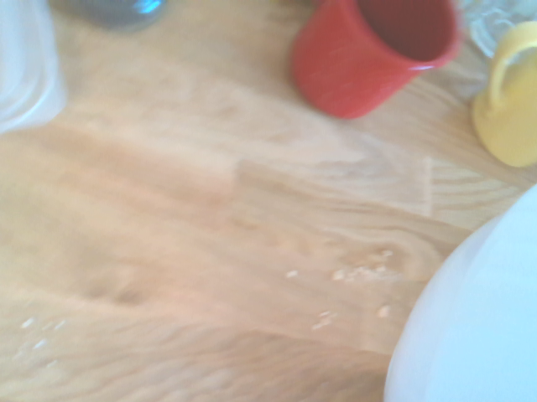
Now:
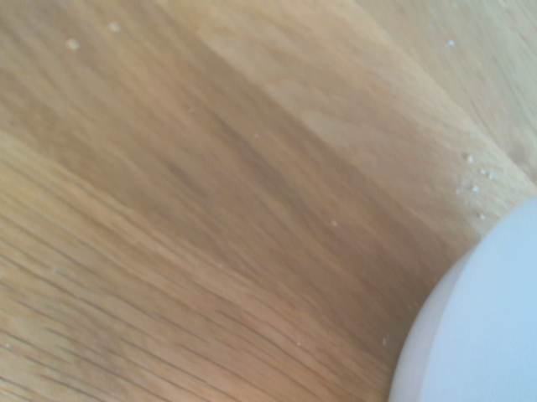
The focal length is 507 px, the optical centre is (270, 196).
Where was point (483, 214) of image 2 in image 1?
[52, 362]
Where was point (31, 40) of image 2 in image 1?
out of view
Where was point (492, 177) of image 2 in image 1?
[59, 326]
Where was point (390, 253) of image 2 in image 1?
out of view
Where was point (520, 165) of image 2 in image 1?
[98, 300]
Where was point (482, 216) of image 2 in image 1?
[50, 364]
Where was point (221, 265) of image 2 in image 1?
out of view
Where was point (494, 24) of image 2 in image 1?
[41, 199]
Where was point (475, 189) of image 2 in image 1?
[37, 346]
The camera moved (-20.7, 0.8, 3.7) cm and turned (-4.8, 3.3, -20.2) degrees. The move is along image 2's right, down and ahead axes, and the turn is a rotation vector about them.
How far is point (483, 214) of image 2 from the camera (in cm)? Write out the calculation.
In image 1: (52, 362)
Lens distortion: small
Without the rotation = (52, 362) rotated by (4.8, -3.3, 20.2) degrees = (-16, 230)
Shift in x = -16 − 483 = -499 px
Pixels from centre = -16 − 270 = -286 px
Depth = (focal length × move right − pixels from centre × move ahead) / shift = (507 × (-20.7) − (-286) × 3.7) / (-499) = (-10494.9 − (-1058.2)) / (-499) = -9436.7 / (-499) = 18.9 cm
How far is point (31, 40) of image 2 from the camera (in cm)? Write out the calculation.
In image 1: out of view, so can't triangulate
Depth by eye ≈ 11.2 cm
